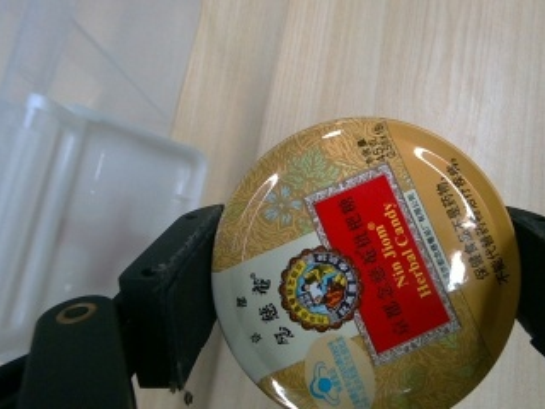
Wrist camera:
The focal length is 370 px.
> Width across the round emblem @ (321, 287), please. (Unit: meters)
0.017 m
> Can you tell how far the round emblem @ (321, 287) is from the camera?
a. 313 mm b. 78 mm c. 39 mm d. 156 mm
b
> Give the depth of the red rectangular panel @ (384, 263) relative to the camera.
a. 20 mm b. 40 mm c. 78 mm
c
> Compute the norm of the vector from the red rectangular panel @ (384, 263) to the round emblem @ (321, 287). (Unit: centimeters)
1.4 cm
